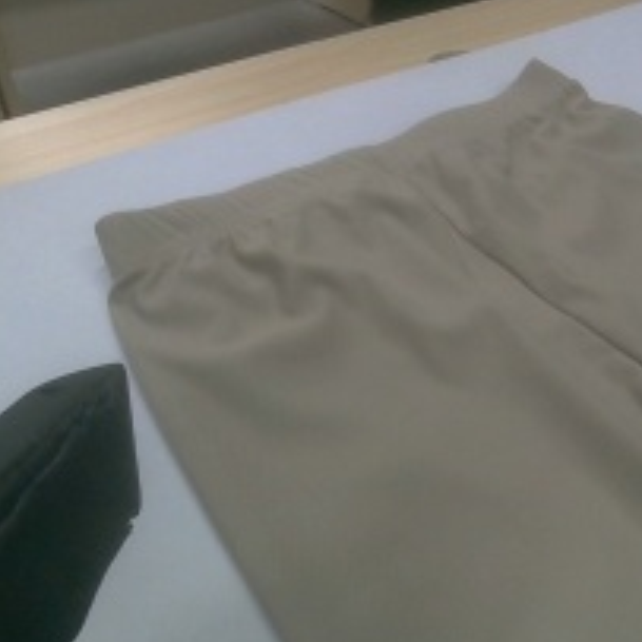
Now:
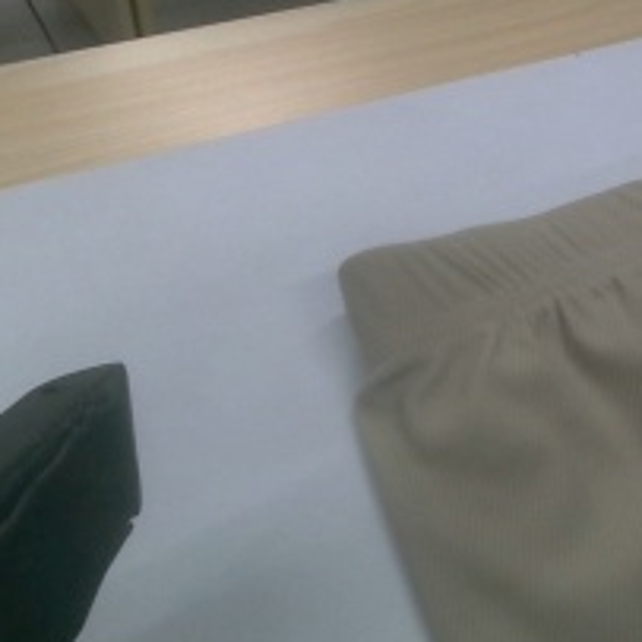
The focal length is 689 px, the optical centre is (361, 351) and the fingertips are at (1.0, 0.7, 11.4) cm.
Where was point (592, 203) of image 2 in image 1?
[261, 182]
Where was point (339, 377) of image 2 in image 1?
[99, 292]
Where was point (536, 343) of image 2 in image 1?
[212, 255]
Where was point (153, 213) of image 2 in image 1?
out of view
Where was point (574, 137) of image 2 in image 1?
[271, 149]
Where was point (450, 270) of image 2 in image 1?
[163, 222]
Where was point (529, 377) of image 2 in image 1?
[206, 272]
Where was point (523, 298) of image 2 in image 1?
[208, 234]
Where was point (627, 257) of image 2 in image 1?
[278, 207]
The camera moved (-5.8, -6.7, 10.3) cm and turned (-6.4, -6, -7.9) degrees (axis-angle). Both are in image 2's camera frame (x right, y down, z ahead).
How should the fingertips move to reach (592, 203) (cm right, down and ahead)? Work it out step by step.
Same point in image 1: (261, 182)
Lens distortion: small
Corrected for the turn = (261, 182) rotated by (6.4, 6, 7.9) degrees = (362, 92)
Parallax in x = 362 − 592 = -230 px
Pixels from centre = 362 − 361 = 1 px
Depth = (focal length × move right − pixels from centre × move ahead) / parallax = (689 × (-5.8) − 1 × 10.3) / (-230) = (-3996.2 − 10.3) / (-230) = -4006.5 / (-230) = 17.4 cm
Right of the camera = (x − centre x) × depth / focal length = (592 − 361) × 17.4 / 689 = 5.8 cm
Down from the camera = (y − centre y) × depth / focal length = (203 − 351) × 17.4 / 689 = -3.7 cm
From the fingertips = (right, down, depth) − fingertips = (5.8, -3.7, 17.4) − (1.0, 0.7, 11.4) = (4.8, -4.4, 6.0) cm
Is that point where the fingertips would close? no
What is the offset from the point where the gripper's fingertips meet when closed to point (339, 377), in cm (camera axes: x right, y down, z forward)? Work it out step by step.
Same point in image 1: (99, 292)
Lens distortion: small
Corrected for the turn = (99, 292) rotated by (6.4, 6, 7.9) degrees = (190, 187)
Parallax in y = 187 − 377 = -190 px
Pixels from centre = 187 − 351 = -164 px
Depth = (focal length × move down − pixels from centre × move ahead) / parallax = (689 × (-6.7) − (-164) × 10.3) / (-190) = (-4616.3 − (-1689.2)) / (-190) = -2927.1 / (-190) = 15.4 cm
Right of the camera = (x − centre x) × depth / focal length = (339 − 361) × 15.4 / 689 = -0.5 cm
Down from the camera = (y − centre y) × depth / focal length = (377 − 351) × 15.4 / 689 = 0.6 cm
From the fingertips = (right, down, depth) − fingertips = (-0.5, 0.6, 15.4) − (1.0, 0.7, 11.4) = (-1.5, -0.1, 4.0) cm
Is that point where the fingertips would close? no
